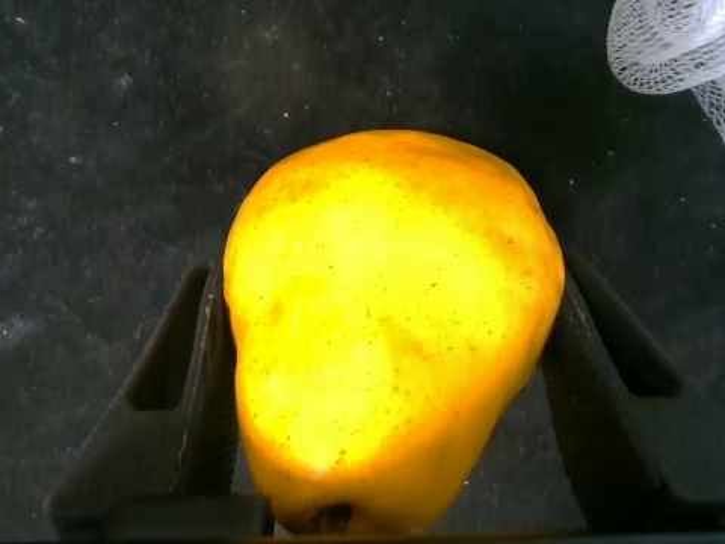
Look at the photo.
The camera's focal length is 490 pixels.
Between the spot at [529, 322] and the spot at [114, 82], the one that comes first in depth is the spot at [529, 322].
Between the lumpy yellow pear near [388, 324] and the spot at [27, 432], the one that comes first in depth is the lumpy yellow pear near [388, 324].
Between the spot at [526, 414] and the spot at [413, 463], the one that comes first in depth is the spot at [413, 463].
Between the spot at [257, 389] and the spot at [713, 299], the one that comes first in depth is the spot at [257, 389].
